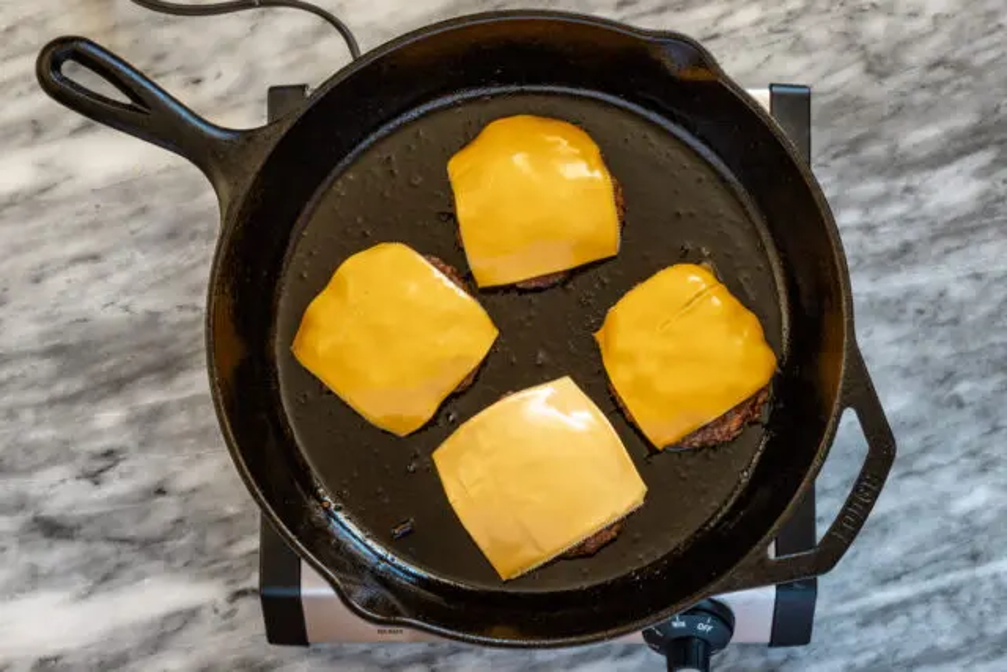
<question>How far is the melted cheese slice at (537, 476) from where the picture was taken, in cm?</question>
<answer>73.8 cm</answer>
<question>Where along the depth axis is the cast iron skillet at (403, 195), counting from the camera, in cm?</question>
<answer>77.9 cm</answer>
<question>quick q: point (8, 515) under 200 cm from the cam?</question>
<answer>Yes</answer>
